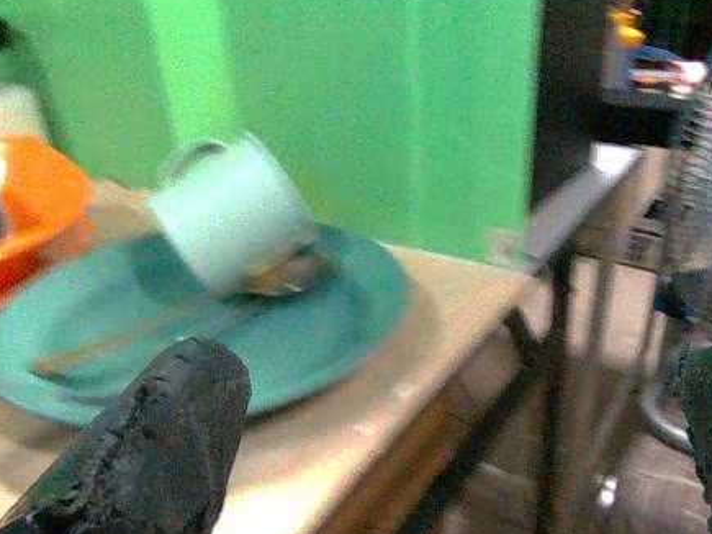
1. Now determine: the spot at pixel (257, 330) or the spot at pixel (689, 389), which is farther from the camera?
the spot at pixel (257, 330)
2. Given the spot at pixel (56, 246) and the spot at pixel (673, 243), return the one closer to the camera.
the spot at pixel (56, 246)
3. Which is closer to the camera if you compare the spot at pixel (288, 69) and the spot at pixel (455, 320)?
the spot at pixel (455, 320)
